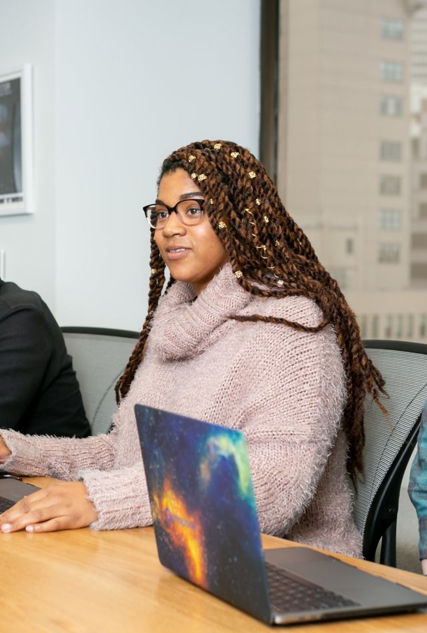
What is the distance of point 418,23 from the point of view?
2.78m

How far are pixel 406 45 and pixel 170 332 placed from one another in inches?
64.5

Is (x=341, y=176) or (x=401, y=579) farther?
(x=341, y=176)

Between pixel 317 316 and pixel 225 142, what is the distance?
461 mm

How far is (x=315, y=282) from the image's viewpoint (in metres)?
1.56

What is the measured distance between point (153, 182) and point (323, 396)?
176 cm

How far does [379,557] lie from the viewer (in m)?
1.70

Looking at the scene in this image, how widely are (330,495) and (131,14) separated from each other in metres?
2.00

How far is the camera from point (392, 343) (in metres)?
1.68

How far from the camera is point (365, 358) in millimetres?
1571

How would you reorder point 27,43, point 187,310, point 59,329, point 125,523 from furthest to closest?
point 27,43, point 59,329, point 187,310, point 125,523

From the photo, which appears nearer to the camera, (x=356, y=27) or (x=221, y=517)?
(x=221, y=517)

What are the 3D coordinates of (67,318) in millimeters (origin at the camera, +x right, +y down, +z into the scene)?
(-496, 6, 2885)

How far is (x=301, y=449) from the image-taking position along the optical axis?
1365mm

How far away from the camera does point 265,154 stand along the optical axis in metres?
3.21

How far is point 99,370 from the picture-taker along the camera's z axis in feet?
7.73

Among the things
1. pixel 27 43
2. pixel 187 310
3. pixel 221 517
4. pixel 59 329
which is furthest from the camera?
pixel 27 43

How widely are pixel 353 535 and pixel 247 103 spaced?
203 cm

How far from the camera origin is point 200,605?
0.93 meters

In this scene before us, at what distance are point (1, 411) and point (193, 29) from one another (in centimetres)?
174

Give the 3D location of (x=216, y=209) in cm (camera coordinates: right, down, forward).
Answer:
(1, -21, 166)

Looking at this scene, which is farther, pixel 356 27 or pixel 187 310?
pixel 356 27

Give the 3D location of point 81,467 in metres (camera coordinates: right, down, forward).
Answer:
(-0.28, 0.32, 1.82)
